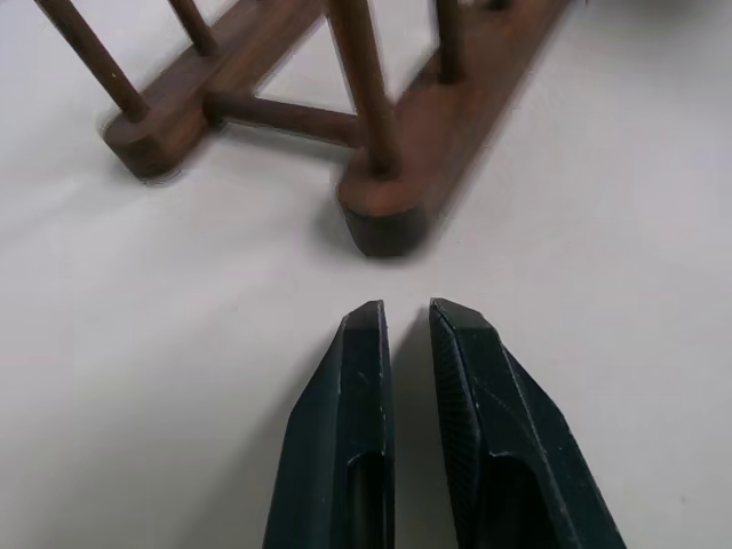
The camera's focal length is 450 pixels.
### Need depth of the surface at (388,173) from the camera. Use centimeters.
10.7 centimeters

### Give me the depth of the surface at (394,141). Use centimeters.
10.3 centimeters

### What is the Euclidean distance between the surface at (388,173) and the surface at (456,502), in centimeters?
7.1 centimeters

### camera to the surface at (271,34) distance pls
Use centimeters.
17.3 centimeters

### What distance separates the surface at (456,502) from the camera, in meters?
0.071 meters

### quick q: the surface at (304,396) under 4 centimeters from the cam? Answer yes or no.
no

